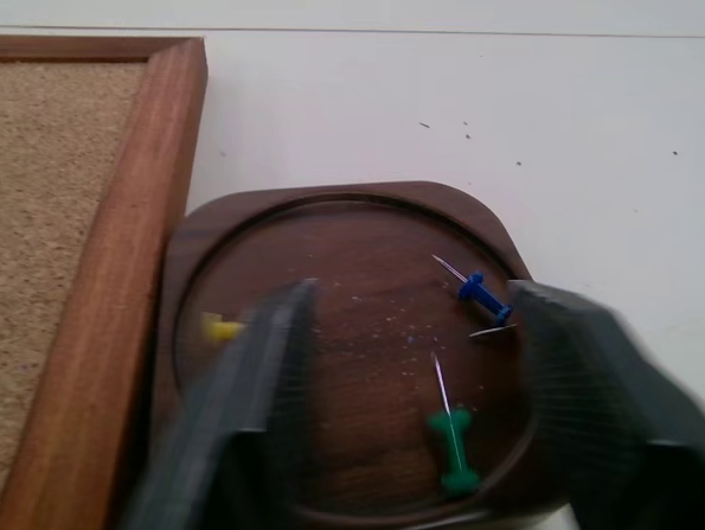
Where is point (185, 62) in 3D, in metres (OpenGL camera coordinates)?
(-0.064, 0.078, -0.175)

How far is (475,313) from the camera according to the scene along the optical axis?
0.12 metres

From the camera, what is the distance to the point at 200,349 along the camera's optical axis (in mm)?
98

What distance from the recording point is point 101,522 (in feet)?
0.24

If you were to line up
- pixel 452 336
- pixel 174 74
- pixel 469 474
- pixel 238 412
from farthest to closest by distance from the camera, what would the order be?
pixel 174 74, pixel 452 336, pixel 469 474, pixel 238 412

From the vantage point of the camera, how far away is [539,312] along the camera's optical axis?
9.2 centimetres

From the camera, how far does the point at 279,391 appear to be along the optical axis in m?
0.07

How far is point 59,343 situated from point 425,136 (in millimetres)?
138

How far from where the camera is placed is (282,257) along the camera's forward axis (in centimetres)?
11.8

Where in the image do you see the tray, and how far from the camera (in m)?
(343, 224), 0.128 m

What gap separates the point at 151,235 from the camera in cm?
11.5

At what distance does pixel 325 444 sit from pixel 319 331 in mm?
25

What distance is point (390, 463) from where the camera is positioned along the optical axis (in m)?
0.09

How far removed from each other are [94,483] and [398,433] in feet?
0.18

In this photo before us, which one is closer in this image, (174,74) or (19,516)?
(19,516)

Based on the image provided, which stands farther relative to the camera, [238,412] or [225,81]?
[225,81]

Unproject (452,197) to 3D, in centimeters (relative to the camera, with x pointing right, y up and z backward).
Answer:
(2.9, 2.0, -13.8)
